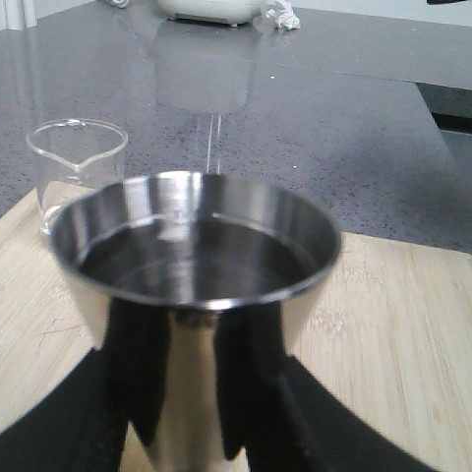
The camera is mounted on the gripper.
[request] Am I, at my fingertips, closer than 5.5 cm to the shiny jigger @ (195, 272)? (yes/no)
[reply] Yes.
